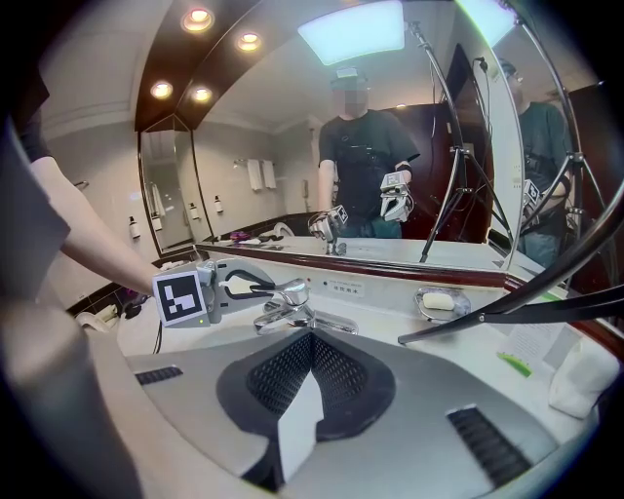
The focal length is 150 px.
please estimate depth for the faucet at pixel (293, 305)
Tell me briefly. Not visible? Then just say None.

Depth: 29.9 centimeters.

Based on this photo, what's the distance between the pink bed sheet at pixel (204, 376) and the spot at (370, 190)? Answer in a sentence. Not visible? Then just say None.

None

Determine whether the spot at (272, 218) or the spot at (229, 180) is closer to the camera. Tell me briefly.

the spot at (229, 180)

